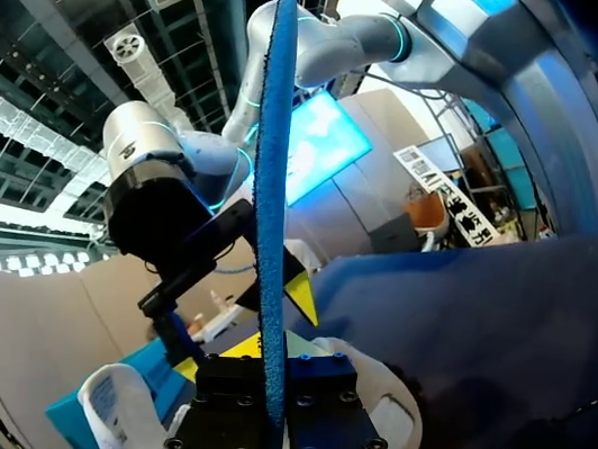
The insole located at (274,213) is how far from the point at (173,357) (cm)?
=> approx. 15.7 centimeters
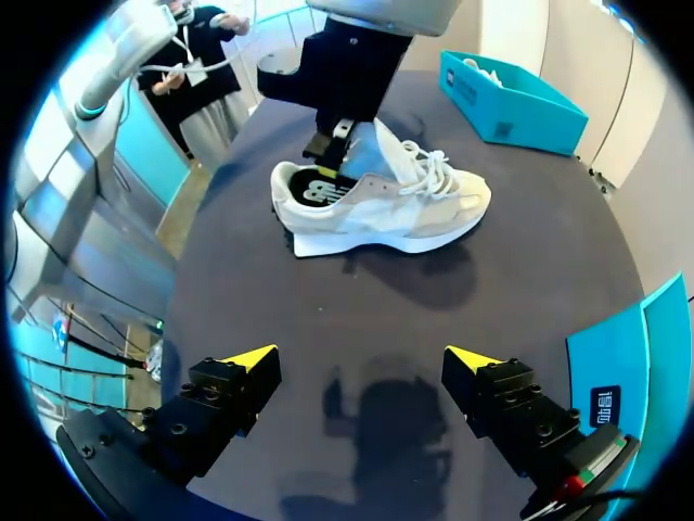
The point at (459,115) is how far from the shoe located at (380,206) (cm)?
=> approx. 44.2 centimeters
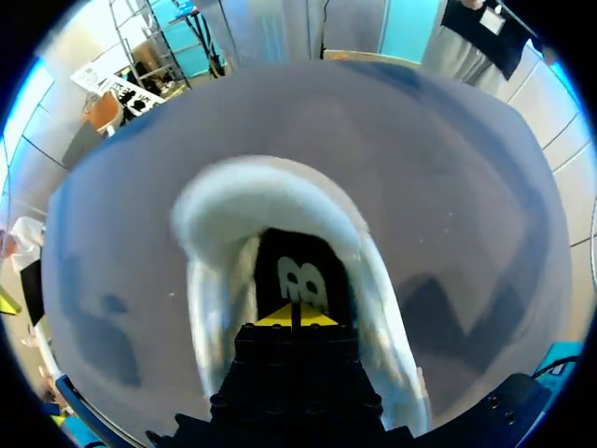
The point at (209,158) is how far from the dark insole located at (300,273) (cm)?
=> approx. 15.8 centimeters
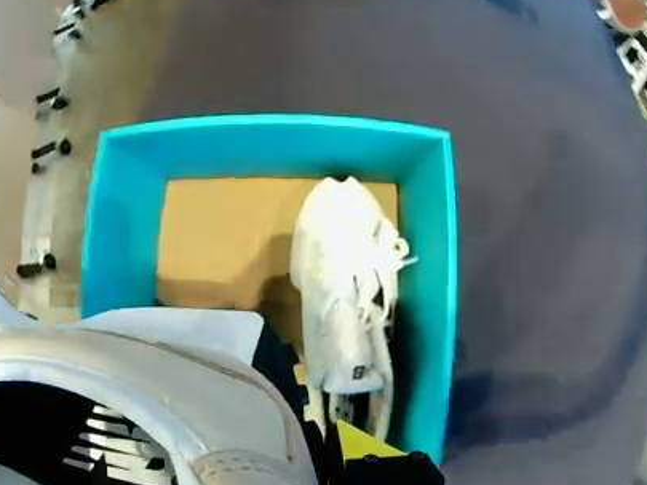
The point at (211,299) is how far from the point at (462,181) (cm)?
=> approx. 34.1 centimeters
